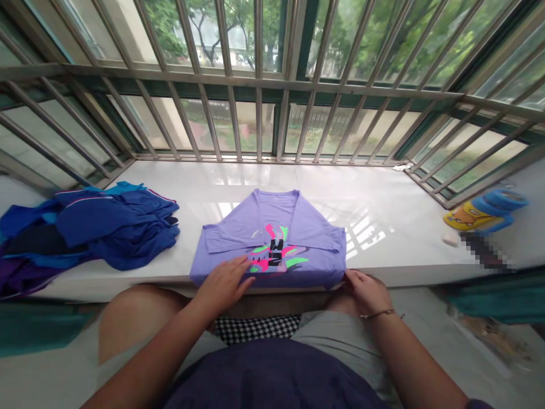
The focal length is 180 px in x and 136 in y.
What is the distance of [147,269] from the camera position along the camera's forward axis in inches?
20.07

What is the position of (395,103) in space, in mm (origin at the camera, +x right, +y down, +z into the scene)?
(505, -548, 669)

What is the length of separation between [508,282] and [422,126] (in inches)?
39.58

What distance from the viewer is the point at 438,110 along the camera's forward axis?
2.346 ft

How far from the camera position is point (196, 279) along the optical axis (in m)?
0.496

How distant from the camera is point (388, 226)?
3.742 ft

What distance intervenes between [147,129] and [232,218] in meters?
2.365

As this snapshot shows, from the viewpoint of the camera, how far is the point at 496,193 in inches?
20.57

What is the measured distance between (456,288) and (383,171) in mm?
896

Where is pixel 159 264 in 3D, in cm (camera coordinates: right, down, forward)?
(-31.2, 21.8, 51.5)

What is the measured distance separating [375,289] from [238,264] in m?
0.364

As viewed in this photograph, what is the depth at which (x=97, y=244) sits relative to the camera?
1.553 ft

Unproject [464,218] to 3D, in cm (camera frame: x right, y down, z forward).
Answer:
(70.2, 6.9, 60.6)

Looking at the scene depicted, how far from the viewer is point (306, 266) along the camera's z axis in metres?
0.521

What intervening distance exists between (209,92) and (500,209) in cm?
118.5

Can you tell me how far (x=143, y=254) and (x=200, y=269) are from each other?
0.168 meters

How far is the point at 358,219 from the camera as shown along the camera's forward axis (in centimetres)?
145.2

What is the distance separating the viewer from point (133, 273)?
1.667 ft
